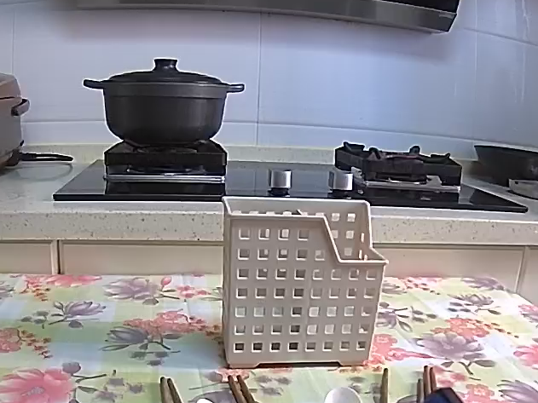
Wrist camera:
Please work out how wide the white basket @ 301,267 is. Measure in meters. 0.145 m
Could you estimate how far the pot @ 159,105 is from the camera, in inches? 34.5 in
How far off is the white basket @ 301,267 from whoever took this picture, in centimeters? 45.9 cm
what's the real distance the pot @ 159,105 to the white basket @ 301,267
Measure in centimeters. 51.9 cm
